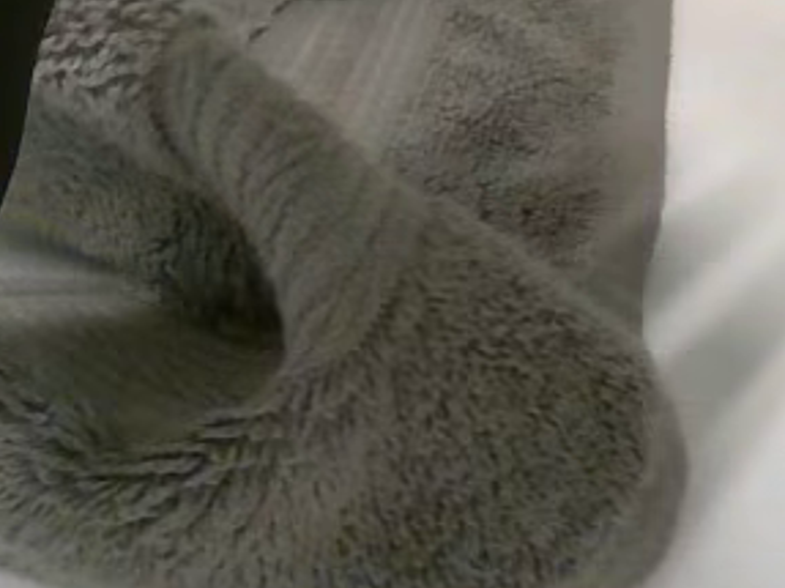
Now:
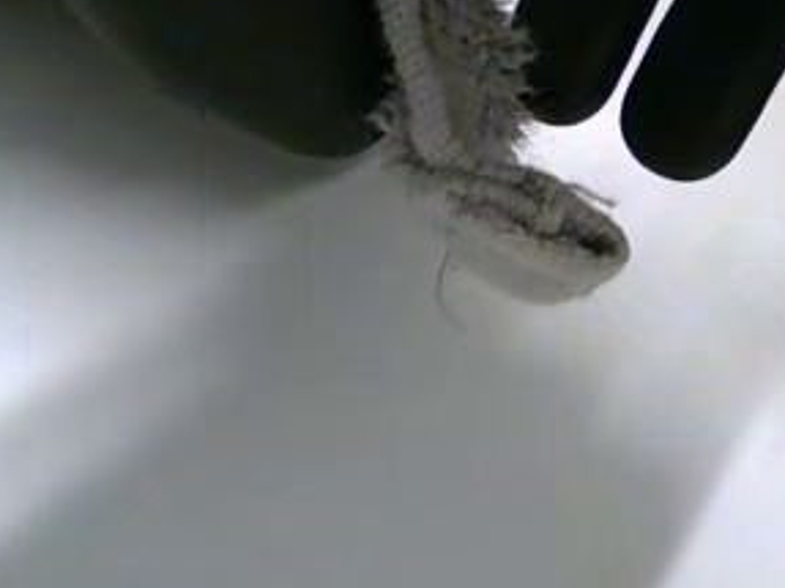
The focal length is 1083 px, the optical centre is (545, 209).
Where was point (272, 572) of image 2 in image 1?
out of view
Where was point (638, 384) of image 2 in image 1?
out of view
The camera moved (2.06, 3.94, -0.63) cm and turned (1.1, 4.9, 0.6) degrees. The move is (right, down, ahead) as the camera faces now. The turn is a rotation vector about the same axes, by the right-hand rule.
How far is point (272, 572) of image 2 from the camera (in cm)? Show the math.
Same point in image 1: out of view, so can't triangulate
Estimated depth ≈ 15.2 cm
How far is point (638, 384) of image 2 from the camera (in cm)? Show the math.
Same point in image 1: out of view, so can't triangulate
Estimated depth ≈ 21.8 cm
